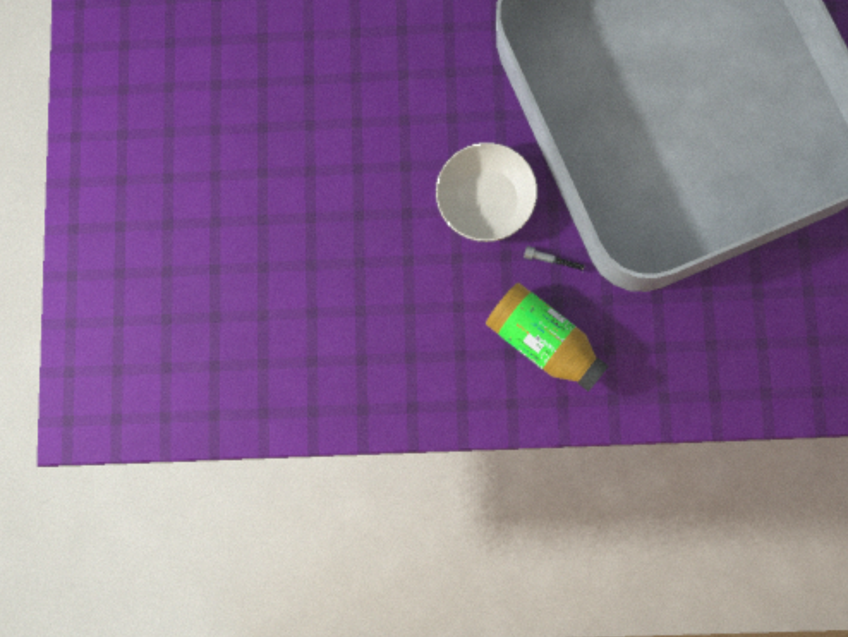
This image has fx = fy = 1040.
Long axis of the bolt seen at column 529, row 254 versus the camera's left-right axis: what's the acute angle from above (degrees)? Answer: 17
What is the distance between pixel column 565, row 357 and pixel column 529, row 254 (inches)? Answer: 4
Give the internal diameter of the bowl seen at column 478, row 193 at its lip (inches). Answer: 4
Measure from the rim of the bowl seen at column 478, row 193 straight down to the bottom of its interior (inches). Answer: 1
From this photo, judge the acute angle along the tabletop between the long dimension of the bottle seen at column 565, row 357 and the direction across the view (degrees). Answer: 39
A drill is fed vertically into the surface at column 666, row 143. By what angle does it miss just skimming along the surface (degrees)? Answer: 90
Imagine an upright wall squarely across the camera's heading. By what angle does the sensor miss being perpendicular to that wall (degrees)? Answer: 10
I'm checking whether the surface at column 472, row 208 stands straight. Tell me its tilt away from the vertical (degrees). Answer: 90
